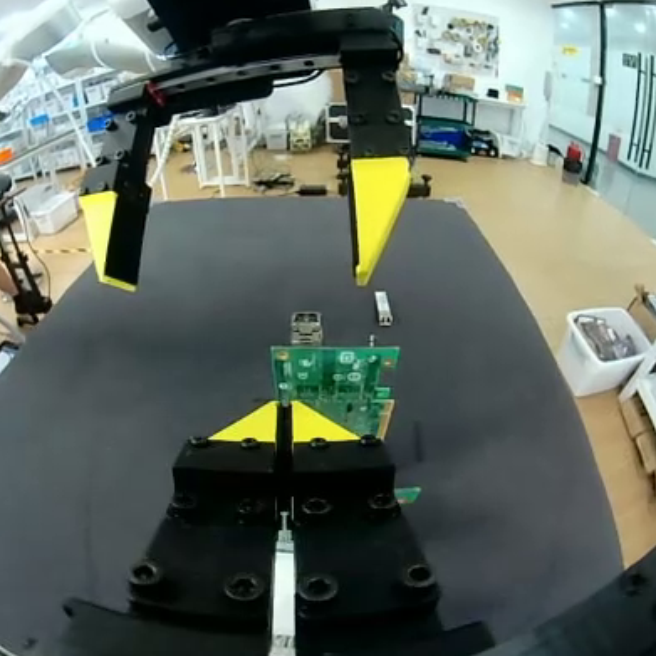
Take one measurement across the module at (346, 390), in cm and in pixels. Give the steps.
Actual size ~ 6.4 cm
Opposite edges: (275, 389), (389, 391)
Size in the image = sqrt((389 - 275)**2 + (391 - 389)**2) = 114 px
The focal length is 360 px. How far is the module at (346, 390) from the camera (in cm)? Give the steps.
Depth = focal length * actual size / size in the image = 360 * 6.4 / 114 = 20.2 cm
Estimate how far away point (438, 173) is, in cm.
303.8
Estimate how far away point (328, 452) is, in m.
0.078
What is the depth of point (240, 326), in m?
0.405
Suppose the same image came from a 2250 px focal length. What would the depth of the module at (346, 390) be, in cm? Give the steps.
Depth = focal length * actual size / size in the image = 2250 * 6.4 / 114 = 126.3 cm
